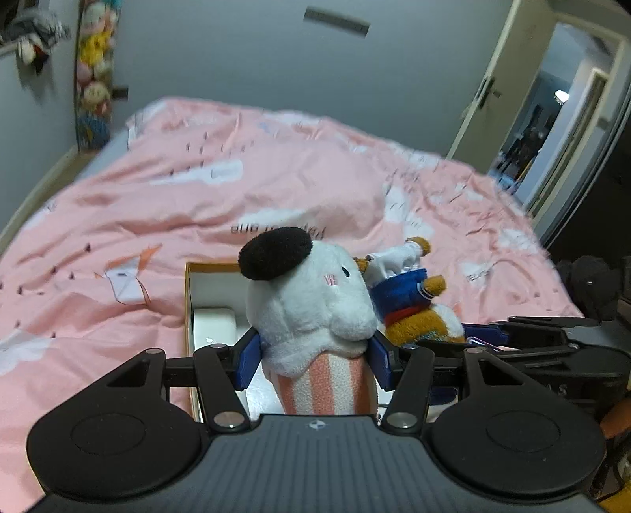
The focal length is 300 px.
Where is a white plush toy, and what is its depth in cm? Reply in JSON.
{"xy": [310, 305], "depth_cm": 12.4}
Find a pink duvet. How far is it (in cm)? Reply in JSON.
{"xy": [93, 273], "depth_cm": 31.0}
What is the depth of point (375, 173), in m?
0.648
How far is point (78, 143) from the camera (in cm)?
134.3
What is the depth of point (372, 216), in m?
0.566
